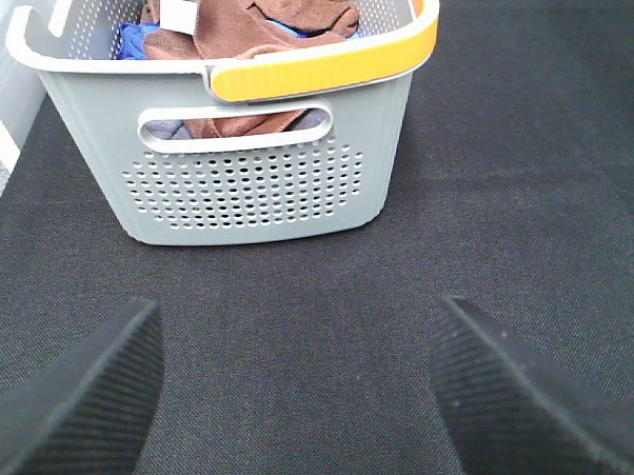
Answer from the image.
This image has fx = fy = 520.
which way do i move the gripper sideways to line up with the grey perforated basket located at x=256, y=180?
Left.
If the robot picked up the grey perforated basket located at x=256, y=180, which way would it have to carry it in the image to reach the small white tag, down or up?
Up.
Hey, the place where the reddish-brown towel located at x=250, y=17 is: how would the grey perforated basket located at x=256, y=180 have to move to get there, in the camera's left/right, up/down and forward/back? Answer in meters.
0.015 meters to the left, 0.161 meters up, 0.129 meters forward.
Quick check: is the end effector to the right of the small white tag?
Yes.
